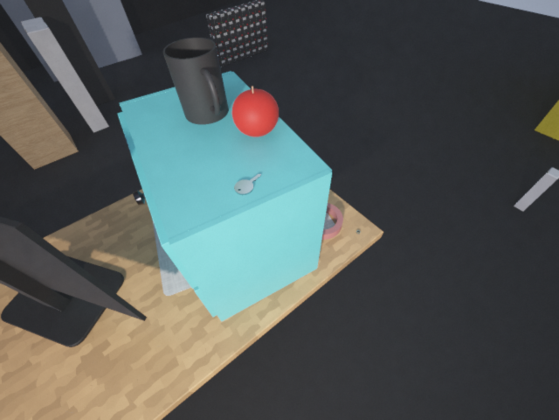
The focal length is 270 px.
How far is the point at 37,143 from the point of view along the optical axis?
1.78m

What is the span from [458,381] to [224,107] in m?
1.24

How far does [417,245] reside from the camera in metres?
1.39

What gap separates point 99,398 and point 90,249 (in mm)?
354

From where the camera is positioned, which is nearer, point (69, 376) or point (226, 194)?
point (226, 194)

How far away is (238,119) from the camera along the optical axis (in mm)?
425

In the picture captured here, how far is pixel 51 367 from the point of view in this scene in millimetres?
541

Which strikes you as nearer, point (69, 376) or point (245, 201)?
point (245, 201)

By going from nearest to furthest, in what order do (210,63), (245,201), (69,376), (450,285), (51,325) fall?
(245,201) < (210,63) < (69,376) < (51,325) < (450,285)

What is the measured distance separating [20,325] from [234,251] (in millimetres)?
543

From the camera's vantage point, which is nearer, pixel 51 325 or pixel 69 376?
pixel 69 376

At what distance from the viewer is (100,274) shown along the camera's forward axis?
65.3 centimetres

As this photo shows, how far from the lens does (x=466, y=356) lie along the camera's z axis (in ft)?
3.52

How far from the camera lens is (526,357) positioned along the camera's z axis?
1.06 m

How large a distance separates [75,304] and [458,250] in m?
1.54

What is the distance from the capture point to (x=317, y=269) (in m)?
0.65

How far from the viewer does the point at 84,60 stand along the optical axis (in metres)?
2.10

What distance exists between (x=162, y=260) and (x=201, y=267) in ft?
1.08

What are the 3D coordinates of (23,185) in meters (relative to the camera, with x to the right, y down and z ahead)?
(-1.651, -0.155, 1.764)

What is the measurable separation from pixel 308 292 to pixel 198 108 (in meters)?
0.44

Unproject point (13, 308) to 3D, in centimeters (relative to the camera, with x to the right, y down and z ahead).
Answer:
(-59.1, 21.8, 60.9)

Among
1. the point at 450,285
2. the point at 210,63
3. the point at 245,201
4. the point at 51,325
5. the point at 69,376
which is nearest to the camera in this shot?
the point at 245,201

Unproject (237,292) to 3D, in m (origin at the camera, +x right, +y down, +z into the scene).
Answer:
(-0.081, 0.158, 0.524)
